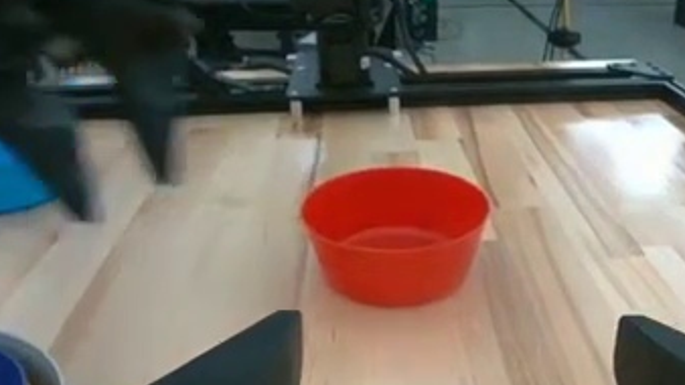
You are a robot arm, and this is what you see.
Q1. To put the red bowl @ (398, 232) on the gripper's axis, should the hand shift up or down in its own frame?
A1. down

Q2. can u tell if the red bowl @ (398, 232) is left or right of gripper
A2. left

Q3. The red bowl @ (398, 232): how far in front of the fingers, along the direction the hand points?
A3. ~34.3cm

